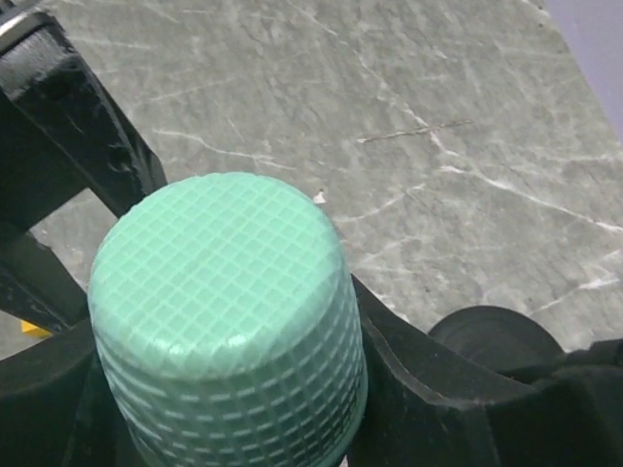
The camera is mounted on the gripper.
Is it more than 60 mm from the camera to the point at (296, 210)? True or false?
True
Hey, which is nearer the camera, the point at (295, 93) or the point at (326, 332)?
The point at (326, 332) is nearer.
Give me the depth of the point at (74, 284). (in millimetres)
It's 209 mm away.
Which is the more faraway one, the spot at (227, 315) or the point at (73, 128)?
The point at (73, 128), I'd say.
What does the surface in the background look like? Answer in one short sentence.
It is a grey, marble-like surface with pale veins.
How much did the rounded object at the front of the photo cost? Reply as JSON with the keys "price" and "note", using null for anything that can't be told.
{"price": null, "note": "The price can't be told from the photo."}
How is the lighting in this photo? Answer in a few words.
Fairly even, moderately bright
